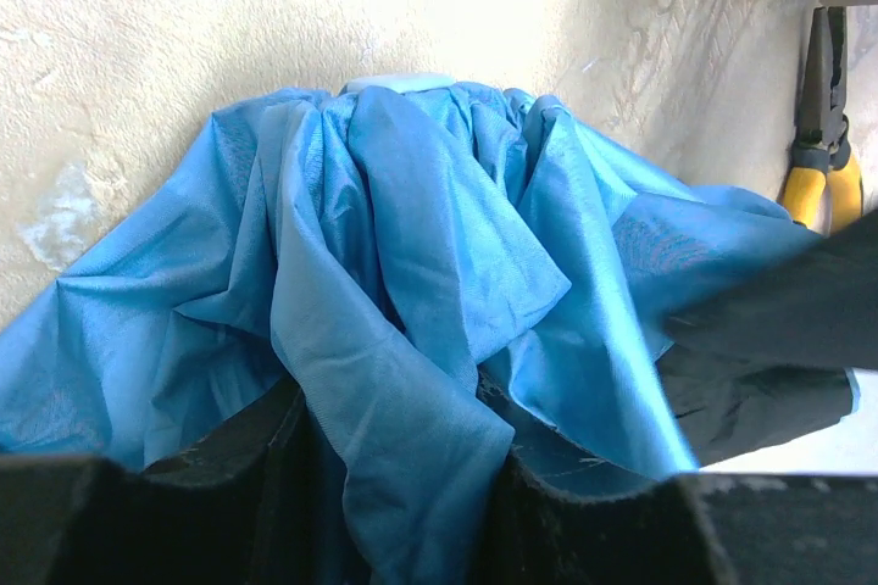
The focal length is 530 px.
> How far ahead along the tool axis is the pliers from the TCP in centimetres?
roughly 14.6 cm
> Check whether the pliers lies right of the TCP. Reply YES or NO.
YES
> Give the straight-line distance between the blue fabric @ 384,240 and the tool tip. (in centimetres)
roughly 5.4 cm
